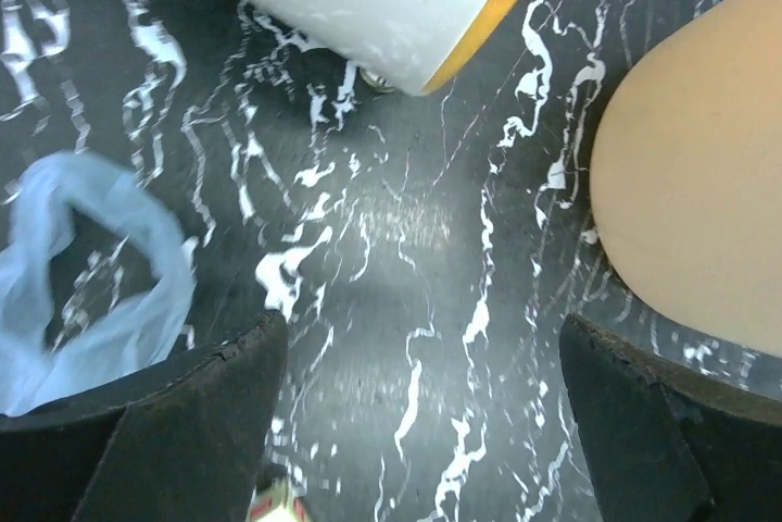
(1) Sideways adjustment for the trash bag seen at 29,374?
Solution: Measured left/right from the fingertips, the trash bag seen at 29,374 sits 18.4 centimetres to the left.
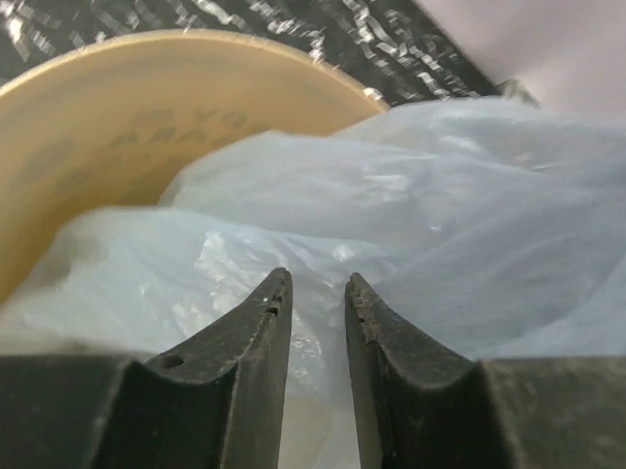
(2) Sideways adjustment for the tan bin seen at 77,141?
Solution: Measured left/right from the fingertips, the tan bin seen at 77,141 sits 10.7 centimetres to the left.
